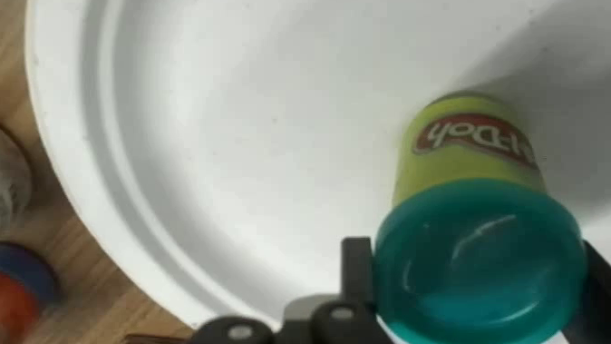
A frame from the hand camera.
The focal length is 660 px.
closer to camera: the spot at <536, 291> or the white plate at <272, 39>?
The spot at <536, 291>.
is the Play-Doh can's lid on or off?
Lid is on
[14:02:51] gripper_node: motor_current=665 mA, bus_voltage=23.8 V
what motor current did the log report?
665 mA
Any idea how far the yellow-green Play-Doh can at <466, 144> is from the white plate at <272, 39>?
60 millimeters.
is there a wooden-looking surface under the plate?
Yes, a brown wood-grain surface shows past the plate's edge.
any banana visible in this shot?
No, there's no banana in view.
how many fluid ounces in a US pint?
A US pint is 16 US fluid ounces.
